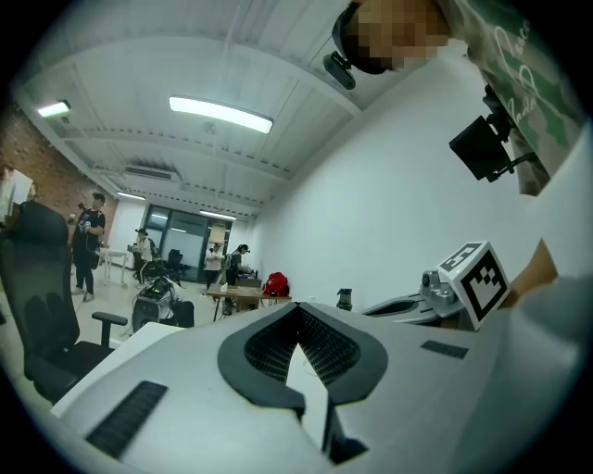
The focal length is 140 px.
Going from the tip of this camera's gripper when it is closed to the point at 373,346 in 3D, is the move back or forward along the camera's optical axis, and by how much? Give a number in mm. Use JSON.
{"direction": "back", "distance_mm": 59}

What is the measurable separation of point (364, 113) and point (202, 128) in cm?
224.4

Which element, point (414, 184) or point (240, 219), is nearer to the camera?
point (414, 184)

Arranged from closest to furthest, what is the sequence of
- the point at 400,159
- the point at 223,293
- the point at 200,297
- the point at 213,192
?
the point at 400,159, the point at 223,293, the point at 200,297, the point at 213,192

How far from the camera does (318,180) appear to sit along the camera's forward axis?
5.681 ft

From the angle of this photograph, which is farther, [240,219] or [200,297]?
[240,219]

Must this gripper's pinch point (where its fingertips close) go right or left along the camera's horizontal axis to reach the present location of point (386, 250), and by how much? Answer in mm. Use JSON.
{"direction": "right", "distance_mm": 569}

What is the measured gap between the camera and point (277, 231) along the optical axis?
2.648 metres

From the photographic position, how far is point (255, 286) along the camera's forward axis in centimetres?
290.3

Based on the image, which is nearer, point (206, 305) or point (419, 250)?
point (419, 250)

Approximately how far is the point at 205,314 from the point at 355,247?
2781 millimetres

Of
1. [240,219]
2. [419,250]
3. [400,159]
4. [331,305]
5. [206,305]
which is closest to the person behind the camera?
[419,250]

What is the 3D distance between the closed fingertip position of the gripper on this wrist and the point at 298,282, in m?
1.605

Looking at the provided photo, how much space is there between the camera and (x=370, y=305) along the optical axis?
817 mm

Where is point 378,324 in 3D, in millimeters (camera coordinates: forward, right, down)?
(67, 47, 51)

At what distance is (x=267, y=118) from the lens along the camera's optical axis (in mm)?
1176

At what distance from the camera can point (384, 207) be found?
879mm

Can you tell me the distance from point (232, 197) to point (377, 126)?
376.5cm

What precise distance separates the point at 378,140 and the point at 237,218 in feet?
14.777

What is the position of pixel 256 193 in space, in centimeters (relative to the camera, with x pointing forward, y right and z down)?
(360.6, -109.8, -115.6)

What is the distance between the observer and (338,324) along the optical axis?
0.073m

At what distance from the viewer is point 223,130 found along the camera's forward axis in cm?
167.6

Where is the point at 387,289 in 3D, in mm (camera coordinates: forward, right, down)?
(744, 558, 324)

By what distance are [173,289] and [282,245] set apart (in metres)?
1.658

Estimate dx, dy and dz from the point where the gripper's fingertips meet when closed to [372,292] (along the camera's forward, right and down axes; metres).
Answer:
(0.717, 0.495, 0.314)

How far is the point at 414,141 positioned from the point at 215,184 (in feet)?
12.852

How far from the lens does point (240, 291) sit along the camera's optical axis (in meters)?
1.623
